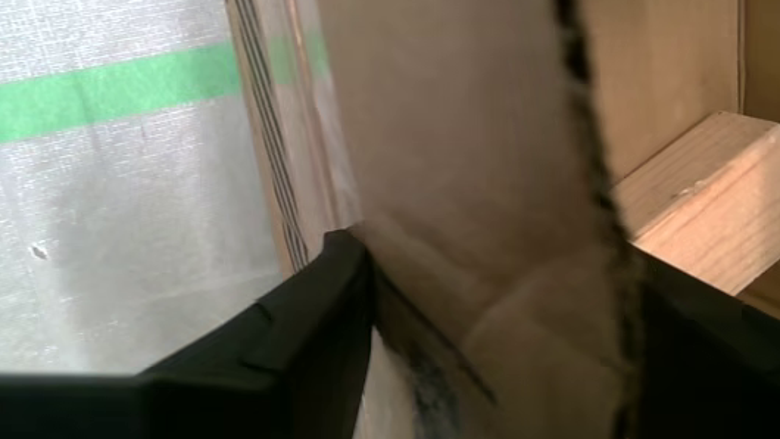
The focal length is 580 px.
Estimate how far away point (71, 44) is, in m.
0.193
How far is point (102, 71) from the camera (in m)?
0.197
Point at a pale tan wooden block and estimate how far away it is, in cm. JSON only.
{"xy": [714, 206], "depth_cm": 23.6}
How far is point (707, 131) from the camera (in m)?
0.269
